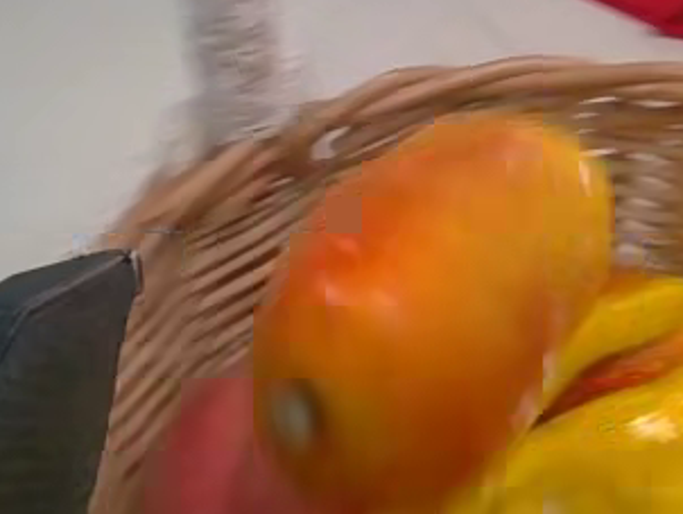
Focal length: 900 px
(1) How far does the surface at (93, 406) sit from the orange-yellow mango located at (433, 300)? (Unit: centimetres)
Solution: 4.4
(2) Does the camera see the surface at (539, 10) at a greater distance than the surface at (494, 293)?
Solution: yes
(3) Between the surface at (93, 406) and the orange-yellow mango located at (433, 300), which is at greater depth?
Solution: orange-yellow mango located at (433, 300)
(4) Tell me how far into the scene the surface at (543, 476) sits, measured from the camera. (Unit: centimetres)
Solution: 16.5
(5) Is the surface at (419, 166) at less than 30 centimeters from the camera?
Solution: yes
(6) What depth would a depth sensor at the camera report for the surface at (331, 293)? (Unit: centimetres)
Solution: 11.2
(7) Can you tell how far the surface at (525, 327) is from the camera? (Unit: centimetres)
Solution: 12.6
(8) Please compute the straight-line distance between the surface at (543, 476) and the surface at (419, 166). (Unit: centimetres)
Solution: 7.1
